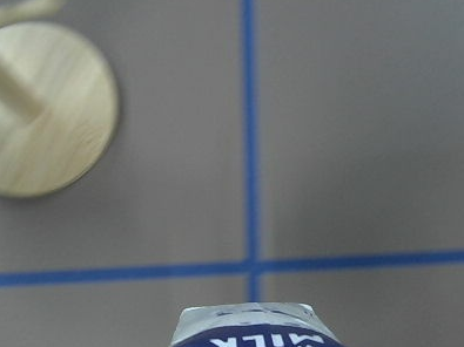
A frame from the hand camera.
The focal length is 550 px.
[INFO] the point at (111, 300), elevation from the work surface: 0 millimeters
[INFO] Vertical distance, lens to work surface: 428 millimeters
